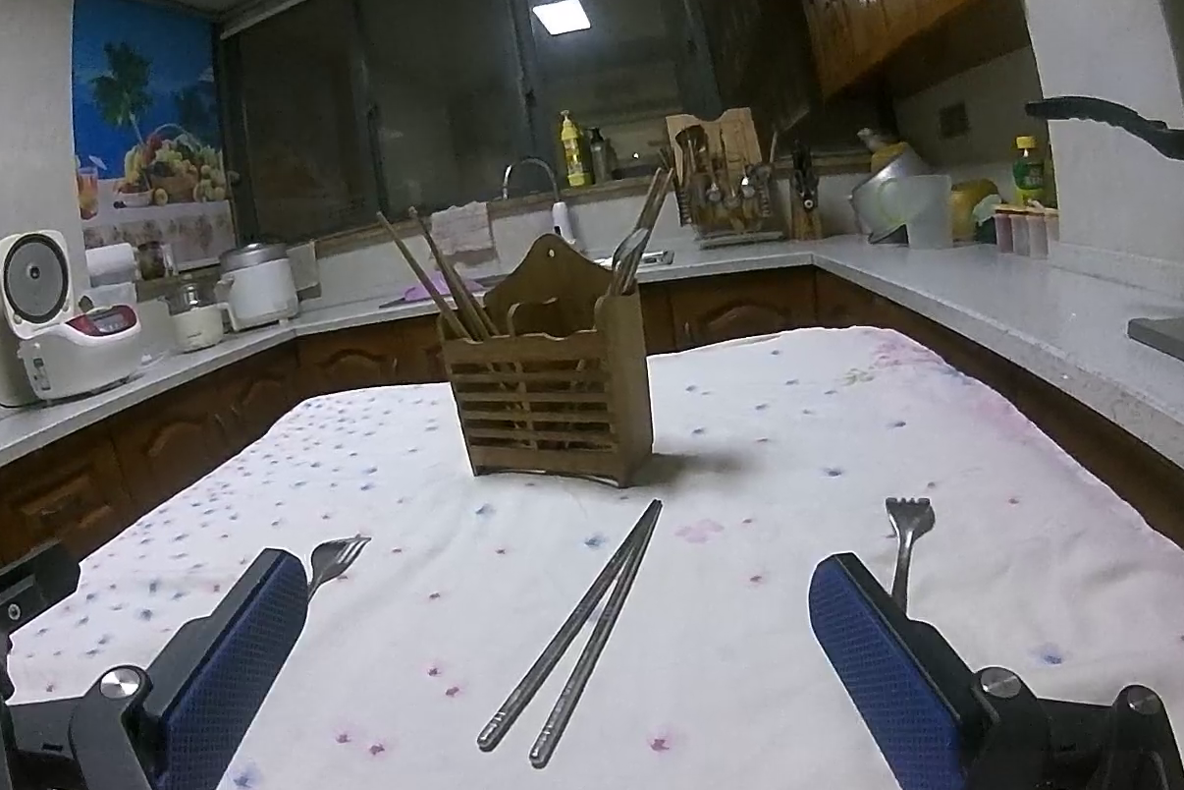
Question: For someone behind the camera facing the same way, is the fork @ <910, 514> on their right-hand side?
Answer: yes

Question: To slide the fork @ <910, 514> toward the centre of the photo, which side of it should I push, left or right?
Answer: right

